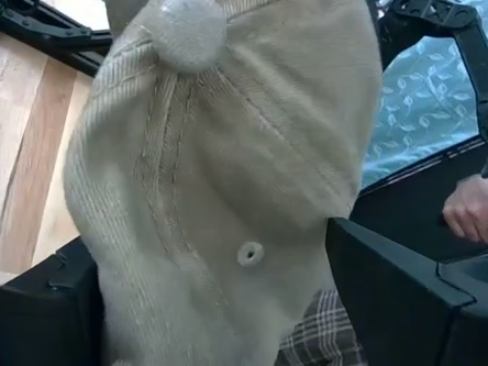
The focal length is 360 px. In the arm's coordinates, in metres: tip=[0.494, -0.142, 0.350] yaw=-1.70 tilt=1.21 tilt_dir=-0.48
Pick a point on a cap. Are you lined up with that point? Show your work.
Cap: at (226, 158)
Spot straight below the gripper: (250, 234)
Gap right in the image: about -0.025 m
Gap up in the image: about 0.004 m
Image right, in the arm's axes = (cos(yaw), sin(yaw)) = (cos(-1.70), sin(-1.70)) = (-0.129, -0.992)
Image up, in the arm's axes = (-sin(yaw), cos(yaw)) = (0.992, -0.129)
Move = gap right * image right + gap up * image up = -0.025 * (-0.129, -0.992) + 0.004 * (0.992, -0.129) = (0.007, 0.024) m
Goal = tip + move = (0.494, -0.142) + (0.007, 0.024) = (0.501, -0.118) m
Length of the move = sqrt(0.007^2 + 0.024^2) = 0.025 m
Lined up (within 0.02 m)? 0.025 >= 0.02, so no
